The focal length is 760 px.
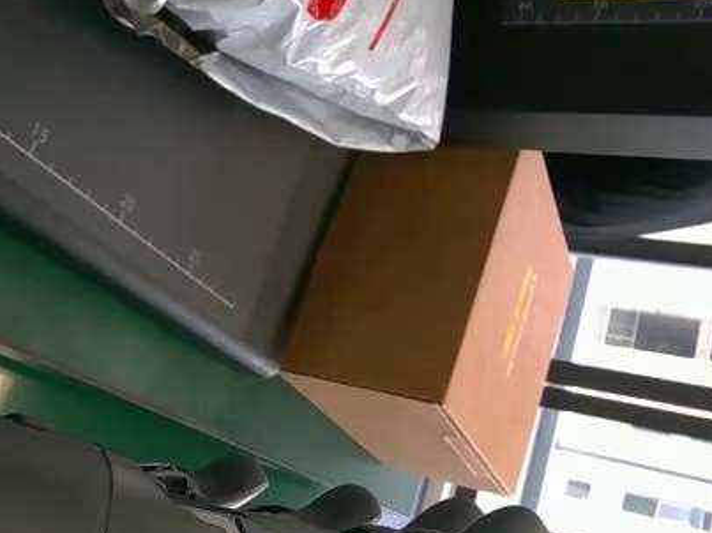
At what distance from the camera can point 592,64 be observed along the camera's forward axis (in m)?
0.392

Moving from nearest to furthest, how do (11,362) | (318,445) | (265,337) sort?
(11,362) < (265,337) < (318,445)

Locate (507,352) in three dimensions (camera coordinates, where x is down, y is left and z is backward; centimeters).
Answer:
(6.1, -10.6, -53.2)

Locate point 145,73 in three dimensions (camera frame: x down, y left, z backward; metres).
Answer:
(-0.079, 0.086, -0.315)

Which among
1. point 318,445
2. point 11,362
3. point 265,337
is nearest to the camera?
point 11,362

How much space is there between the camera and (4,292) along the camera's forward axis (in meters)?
0.303

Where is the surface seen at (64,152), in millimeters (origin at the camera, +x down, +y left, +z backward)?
(-42, 108, -283)

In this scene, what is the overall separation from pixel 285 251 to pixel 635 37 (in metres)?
0.213

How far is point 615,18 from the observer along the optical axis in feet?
1.308

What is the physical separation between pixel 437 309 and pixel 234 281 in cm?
13.3

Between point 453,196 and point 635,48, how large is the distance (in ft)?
0.459

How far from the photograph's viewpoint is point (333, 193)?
0.473 metres

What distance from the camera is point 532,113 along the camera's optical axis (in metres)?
0.395

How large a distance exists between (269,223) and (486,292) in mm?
146

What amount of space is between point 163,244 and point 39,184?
0.071 metres

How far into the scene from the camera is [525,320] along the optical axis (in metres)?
0.560

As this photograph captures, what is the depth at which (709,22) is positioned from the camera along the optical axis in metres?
0.377

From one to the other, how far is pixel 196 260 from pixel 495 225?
19.7cm

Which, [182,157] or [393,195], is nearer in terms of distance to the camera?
[182,157]

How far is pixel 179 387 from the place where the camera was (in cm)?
41.0

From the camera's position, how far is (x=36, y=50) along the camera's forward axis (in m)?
0.267

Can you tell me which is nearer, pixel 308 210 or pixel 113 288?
pixel 113 288

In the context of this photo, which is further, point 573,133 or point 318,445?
point 318,445
